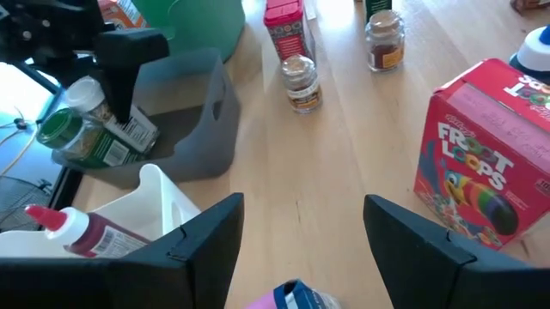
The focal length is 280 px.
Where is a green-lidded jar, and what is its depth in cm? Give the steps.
Pixel: (70, 134)
Opposite edges: (80, 165), (100, 124)
Size in the image = √((100 - 80)² + (165 - 124)²) = 46 px
Real size ≈ 5.0 cm
Depth = focal length · real size / size in the image = 280 · 5.0 / 46 = 30.4 cm
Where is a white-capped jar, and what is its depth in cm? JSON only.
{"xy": [138, 132], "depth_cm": 35.0}
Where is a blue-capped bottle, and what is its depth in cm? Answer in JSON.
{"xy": [529, 60], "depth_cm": 18.1}
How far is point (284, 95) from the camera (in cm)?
36.5
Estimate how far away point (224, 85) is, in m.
0.313
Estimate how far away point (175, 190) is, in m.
0.257
